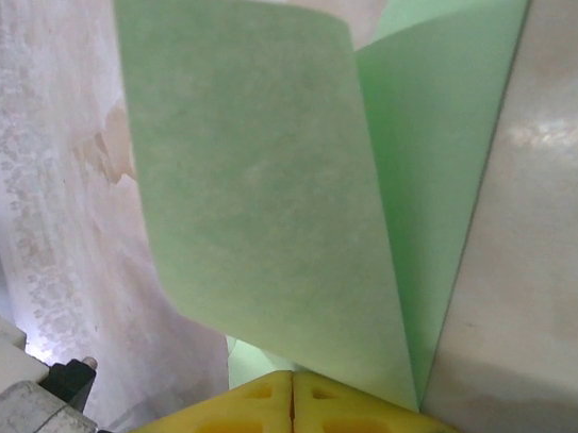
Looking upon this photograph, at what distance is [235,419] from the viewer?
2.71 inches

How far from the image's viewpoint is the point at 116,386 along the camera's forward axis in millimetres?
229

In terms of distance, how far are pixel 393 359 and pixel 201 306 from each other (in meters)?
0.035

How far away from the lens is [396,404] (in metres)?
0.071

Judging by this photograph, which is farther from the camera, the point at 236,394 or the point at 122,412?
the point at 122,412

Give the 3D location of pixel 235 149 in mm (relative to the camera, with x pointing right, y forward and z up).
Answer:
(-8, 64, 10)

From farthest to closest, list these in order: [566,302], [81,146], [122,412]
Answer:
[122,412] → [81,146] → [566,302]

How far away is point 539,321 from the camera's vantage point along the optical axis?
53 millimetres

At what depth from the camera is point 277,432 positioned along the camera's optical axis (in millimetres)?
64

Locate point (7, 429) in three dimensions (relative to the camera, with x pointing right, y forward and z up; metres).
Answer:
(-0.063, 0.092, -0.048)

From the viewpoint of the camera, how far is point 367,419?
6.8cm

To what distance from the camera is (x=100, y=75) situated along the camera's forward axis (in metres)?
0.155

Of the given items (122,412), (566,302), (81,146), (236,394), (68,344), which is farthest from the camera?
(68,344)

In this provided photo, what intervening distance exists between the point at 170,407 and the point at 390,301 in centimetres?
13.4

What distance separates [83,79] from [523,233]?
0.172 metres

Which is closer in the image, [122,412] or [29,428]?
[29,428]

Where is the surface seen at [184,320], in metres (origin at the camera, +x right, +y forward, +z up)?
(-0.035, 0.139, -0.035)

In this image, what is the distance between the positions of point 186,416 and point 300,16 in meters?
0.066

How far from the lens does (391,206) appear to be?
0.068 metres

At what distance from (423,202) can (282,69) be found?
29mm

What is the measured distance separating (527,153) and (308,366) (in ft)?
0.167

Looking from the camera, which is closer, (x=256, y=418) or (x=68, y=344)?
(x=256, y=418)

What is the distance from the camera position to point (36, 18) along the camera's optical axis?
20.5 cm
